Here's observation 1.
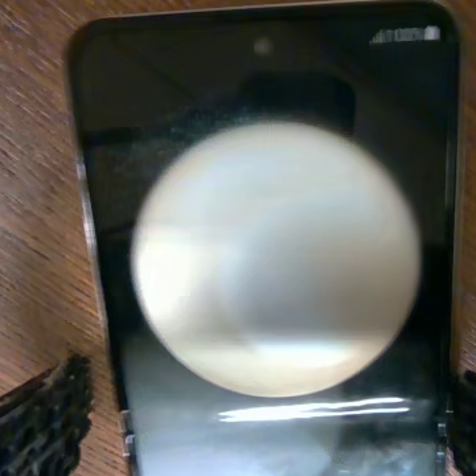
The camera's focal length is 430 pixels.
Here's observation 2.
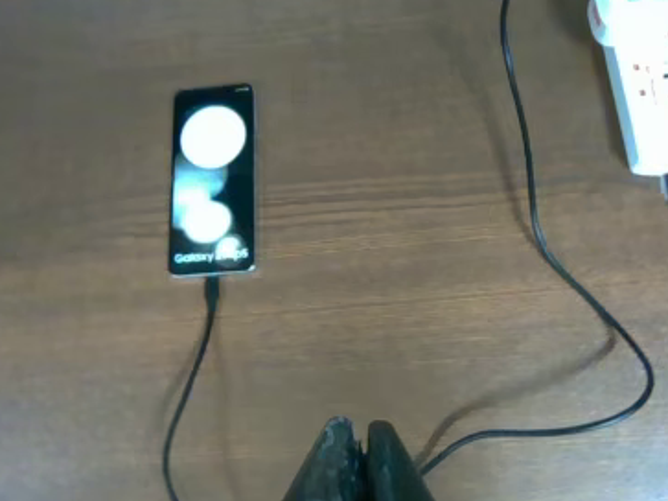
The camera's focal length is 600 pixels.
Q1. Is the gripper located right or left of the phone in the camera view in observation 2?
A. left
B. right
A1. B

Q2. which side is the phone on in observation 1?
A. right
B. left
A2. A

